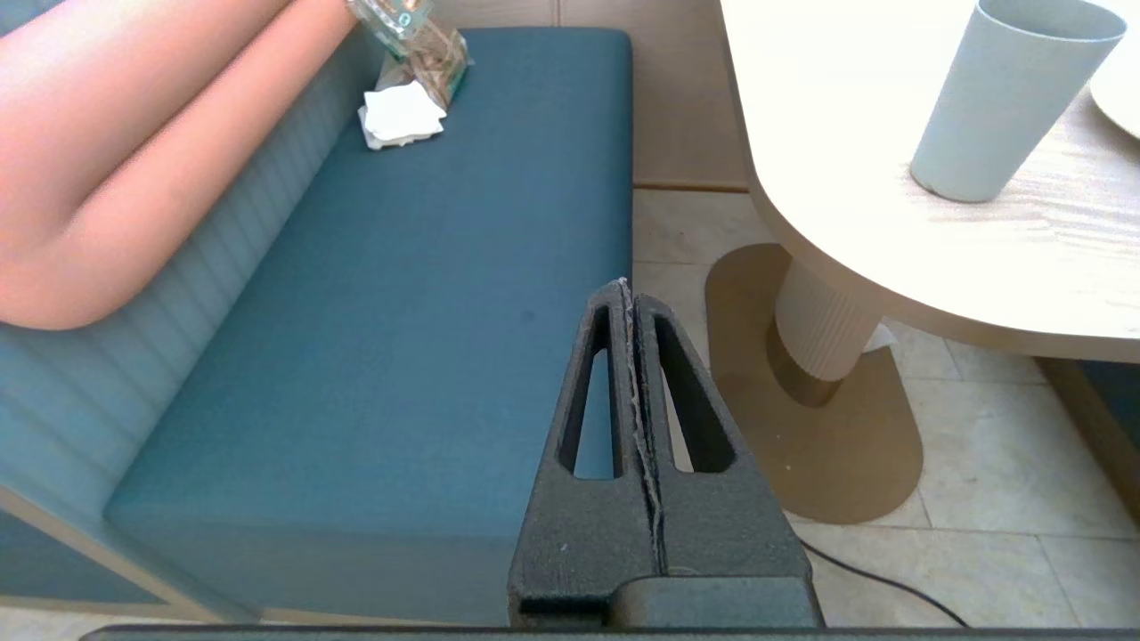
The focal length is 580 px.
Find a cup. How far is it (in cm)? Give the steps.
Pixel: (1007, 99)
Opposite edges: (957, 52), (1052, 126)
Size in pixels = sqrt((1052 - 957)^2 + (126 - 52)^2) = 120 px
True size ≈ 7.4 cm
Distance = focal length * true size / size in pixels = 580 * 7.4 / 120 = 35.8 cm
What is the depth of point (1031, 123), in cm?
35.0
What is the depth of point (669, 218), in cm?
151.9
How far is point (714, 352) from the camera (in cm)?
122.0
